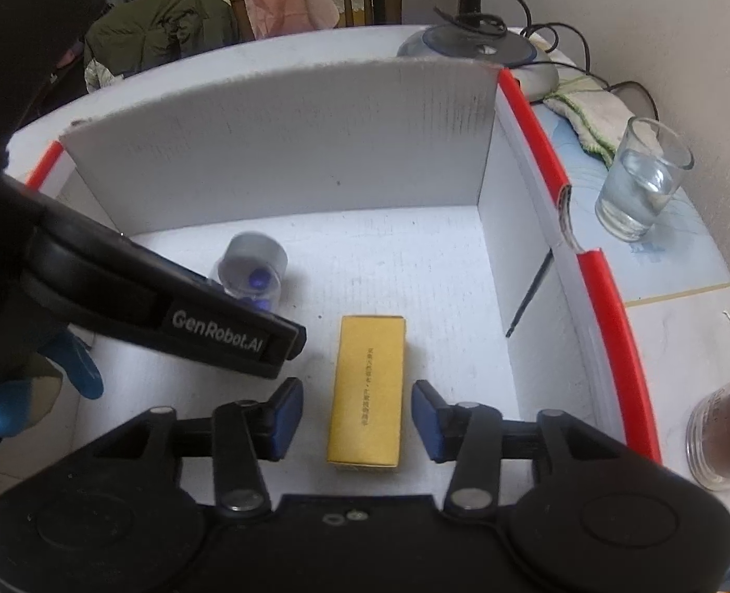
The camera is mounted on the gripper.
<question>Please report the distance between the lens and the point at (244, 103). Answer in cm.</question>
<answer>18.9 cm.</answer>
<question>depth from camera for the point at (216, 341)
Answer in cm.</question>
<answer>9.7 cm.</answer>
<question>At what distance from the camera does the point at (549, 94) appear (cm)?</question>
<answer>32.8 cm.</answer>
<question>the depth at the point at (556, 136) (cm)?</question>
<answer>30.4 cm.</answer>
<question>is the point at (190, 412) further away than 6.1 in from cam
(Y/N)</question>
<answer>Y.</answer>
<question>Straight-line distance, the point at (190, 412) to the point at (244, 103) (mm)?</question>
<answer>176 mm.</answer>
